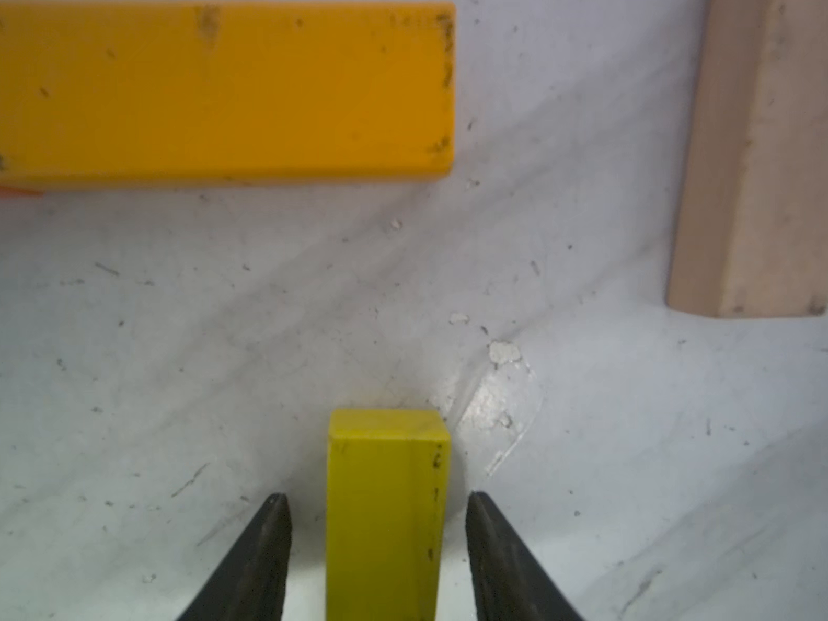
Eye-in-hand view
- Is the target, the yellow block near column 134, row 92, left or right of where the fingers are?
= left
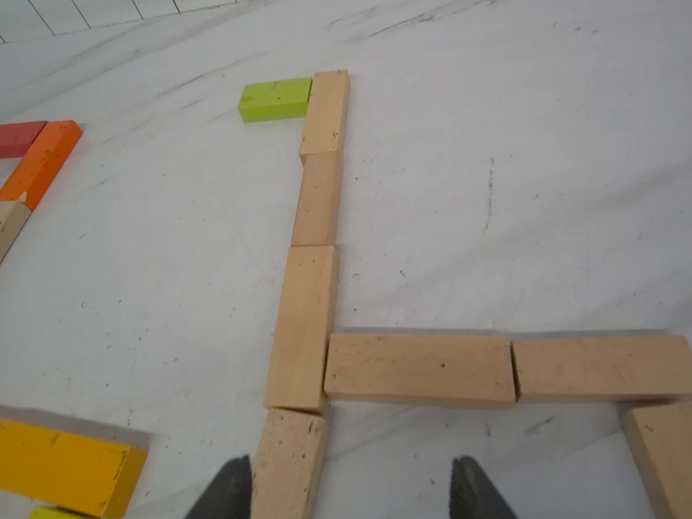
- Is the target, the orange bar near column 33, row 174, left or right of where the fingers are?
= left
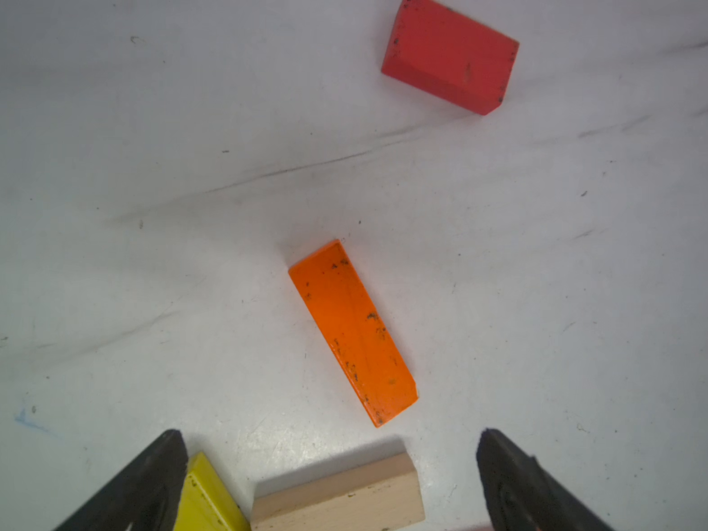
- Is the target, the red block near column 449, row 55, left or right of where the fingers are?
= right
